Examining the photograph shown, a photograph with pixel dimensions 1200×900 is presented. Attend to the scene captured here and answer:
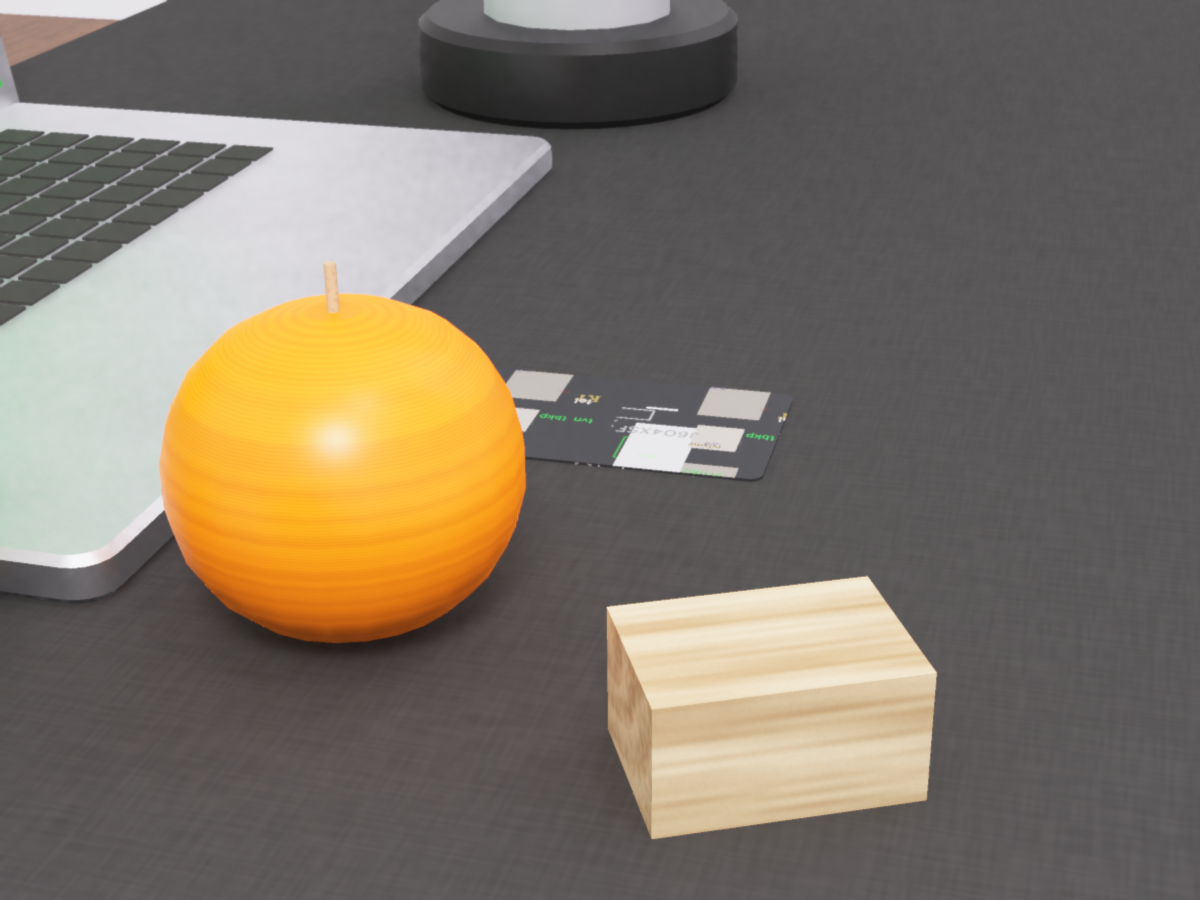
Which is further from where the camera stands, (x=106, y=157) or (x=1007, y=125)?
(x=1007, y=125)

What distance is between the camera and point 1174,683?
14.61 inches

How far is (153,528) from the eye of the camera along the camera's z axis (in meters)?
0.419

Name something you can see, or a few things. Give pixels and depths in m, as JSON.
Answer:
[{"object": "block", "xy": [767, 705], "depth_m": 0.320}]

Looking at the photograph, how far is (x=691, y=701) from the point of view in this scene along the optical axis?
0.317 metres

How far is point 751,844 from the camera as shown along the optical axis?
0.325 m

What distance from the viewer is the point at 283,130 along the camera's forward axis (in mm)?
709

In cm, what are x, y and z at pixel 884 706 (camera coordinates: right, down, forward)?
(5.0, 4.5, 32.6)

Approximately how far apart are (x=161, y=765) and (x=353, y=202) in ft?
1.022

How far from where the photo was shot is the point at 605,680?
0.374 metres

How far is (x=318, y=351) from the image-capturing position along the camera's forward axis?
1.173ft

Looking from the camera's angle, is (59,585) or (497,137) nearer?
(59,585)

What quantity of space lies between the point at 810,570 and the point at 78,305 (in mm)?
244

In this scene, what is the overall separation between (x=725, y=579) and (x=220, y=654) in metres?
0.111

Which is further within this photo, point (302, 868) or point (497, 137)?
point (497, 137)

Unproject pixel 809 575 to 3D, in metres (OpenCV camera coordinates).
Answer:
(0.047, 0.028, 0.413)

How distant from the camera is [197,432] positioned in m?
0.359

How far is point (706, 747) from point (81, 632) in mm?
148
